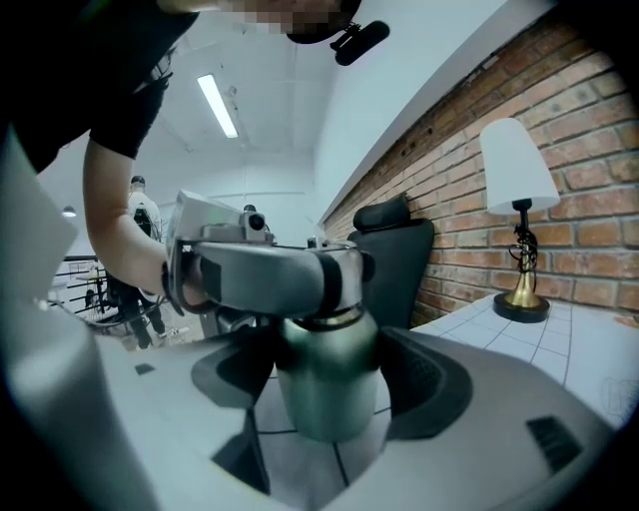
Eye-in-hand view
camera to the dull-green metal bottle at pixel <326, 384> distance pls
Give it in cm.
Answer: 7.8 centimeters
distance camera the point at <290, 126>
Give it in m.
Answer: 2.469 meters
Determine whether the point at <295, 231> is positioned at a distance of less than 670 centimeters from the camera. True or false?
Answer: true
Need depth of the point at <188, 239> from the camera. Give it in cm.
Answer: 9.4 centimeters
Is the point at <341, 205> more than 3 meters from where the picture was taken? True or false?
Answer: false
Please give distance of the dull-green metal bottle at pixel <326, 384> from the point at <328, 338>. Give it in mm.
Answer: 34 millimeters
